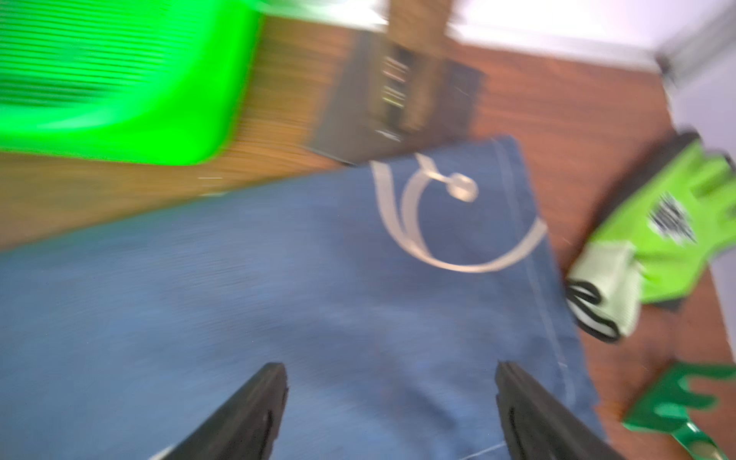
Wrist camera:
How far must the fingertips go to be at the green glove at pixel <677, 223>, in metres? Roughly is fine.
Answer: 0.30 m
